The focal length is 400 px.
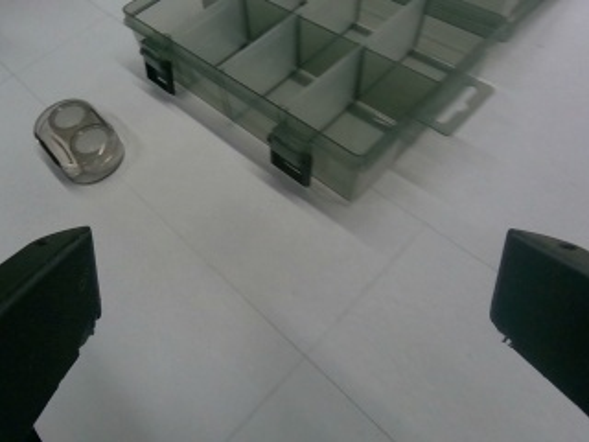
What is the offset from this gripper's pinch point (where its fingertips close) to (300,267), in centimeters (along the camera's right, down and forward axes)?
(0.5, 1.8, 9.3)

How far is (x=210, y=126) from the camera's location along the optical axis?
255 millimetres

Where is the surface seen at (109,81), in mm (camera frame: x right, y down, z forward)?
(-135, -102, 280)

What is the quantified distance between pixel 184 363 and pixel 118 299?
5.0 cm

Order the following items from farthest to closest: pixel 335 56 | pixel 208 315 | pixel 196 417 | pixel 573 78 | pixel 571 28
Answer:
pixel 571 28, pixel 573 78, pixel 335 56, pixel 208 315, pixel 196 417

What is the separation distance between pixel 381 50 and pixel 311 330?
16.8 centimetres

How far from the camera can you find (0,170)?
0.244 metres

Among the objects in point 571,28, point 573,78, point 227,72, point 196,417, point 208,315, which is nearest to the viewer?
point 196,417

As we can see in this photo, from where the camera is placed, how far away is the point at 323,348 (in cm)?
18.5

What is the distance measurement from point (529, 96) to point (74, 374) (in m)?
0.298

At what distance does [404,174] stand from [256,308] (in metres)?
0.111

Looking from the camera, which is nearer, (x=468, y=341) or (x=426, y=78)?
(x=468, y=341)

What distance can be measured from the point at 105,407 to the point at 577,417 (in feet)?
0.652

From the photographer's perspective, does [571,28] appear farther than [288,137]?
Yes

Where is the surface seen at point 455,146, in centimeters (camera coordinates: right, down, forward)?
(9.2, -4.3, 23.9)

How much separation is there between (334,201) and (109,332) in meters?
0.135

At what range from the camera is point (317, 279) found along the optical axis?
20.2cm

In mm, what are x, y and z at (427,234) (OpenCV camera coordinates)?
(68, 7, 212)

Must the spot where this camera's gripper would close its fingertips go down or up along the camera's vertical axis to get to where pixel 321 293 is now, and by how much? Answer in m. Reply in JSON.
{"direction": "down", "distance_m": 0.029}

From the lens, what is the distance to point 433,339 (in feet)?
0.611

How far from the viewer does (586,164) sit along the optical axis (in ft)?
0.753

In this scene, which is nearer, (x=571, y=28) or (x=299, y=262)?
(x=299, y=262)

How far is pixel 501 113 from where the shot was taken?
0.820 feet

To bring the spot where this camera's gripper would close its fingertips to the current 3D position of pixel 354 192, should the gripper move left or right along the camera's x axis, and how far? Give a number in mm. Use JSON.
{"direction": "right", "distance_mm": 32}

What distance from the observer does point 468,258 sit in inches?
8.07

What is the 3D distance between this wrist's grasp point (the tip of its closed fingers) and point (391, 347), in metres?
0.099

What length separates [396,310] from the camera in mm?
193
